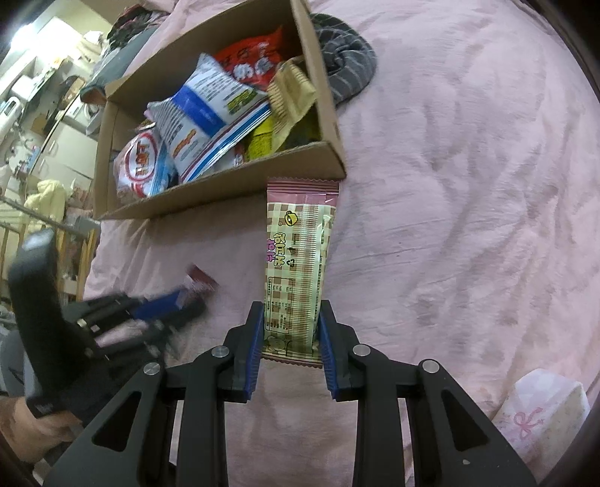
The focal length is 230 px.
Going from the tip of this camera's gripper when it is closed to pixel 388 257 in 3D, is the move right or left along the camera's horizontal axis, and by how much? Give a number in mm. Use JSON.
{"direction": "right", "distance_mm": 71}

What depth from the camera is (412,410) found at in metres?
0.057

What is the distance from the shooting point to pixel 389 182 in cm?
17.6

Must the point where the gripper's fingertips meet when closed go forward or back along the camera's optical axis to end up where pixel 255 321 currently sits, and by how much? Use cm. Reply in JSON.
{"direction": "back", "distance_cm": 2.9}

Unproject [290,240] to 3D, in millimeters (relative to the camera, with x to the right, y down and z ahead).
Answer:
(0, -4, 107)

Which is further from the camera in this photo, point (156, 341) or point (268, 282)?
point (156, 341)

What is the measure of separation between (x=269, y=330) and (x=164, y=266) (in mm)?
195

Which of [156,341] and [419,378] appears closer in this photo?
[419,378]

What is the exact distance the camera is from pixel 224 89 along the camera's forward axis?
0.145 m

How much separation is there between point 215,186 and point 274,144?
55 millimetres

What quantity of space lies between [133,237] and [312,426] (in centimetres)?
32.3

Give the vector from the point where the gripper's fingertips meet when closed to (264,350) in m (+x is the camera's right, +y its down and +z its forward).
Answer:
(-0.014, 0.016, -0.017)

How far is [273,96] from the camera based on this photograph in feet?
0.501

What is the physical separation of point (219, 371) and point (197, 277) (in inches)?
5.18

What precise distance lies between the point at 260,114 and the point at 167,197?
105 millimetres

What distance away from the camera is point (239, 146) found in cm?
18.2

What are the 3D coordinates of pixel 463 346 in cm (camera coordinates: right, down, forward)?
(12.2, 6.8, 11.8)

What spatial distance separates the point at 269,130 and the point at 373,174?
96 millimetres

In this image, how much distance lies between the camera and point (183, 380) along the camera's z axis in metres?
0.066

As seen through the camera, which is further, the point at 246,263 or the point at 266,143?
the point at 246,263

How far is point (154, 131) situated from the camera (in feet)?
0.648

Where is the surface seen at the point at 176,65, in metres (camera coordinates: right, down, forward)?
(-0.137, -0.221, 0.186)

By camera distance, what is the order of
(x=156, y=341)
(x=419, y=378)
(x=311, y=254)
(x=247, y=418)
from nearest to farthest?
(x=419, y=378), (x=311, y=254), (x=156, y=341), (x=247, y=418)

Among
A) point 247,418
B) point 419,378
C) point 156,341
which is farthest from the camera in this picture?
point 247,418

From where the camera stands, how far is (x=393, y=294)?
0.151m

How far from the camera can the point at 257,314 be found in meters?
0.107

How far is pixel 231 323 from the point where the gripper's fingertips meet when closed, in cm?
9.0
